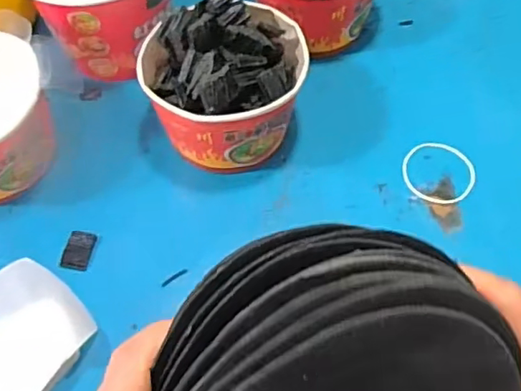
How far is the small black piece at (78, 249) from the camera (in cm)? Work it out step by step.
Opposite edges: (85, 231), (71, 270)
Real span ≈ 3.0 cm
Span in pixels = √((85 - 71)² + (270 - 231)²) = 41 px
Focal length ≈ 560 px
Distance = focal length · real span / span in pixels = 560 · 3.0 / 41 = 41.0 cm
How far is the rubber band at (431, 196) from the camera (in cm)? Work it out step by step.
Opposite edges: (401, 174), (476, 174)
Real span ≈ 5.9 cm
Span in pixels = 476 - 401 = 75 px
Distance = focal length · real span / span in pixels = 560 · 5.9 / 75 = 44.1 cm
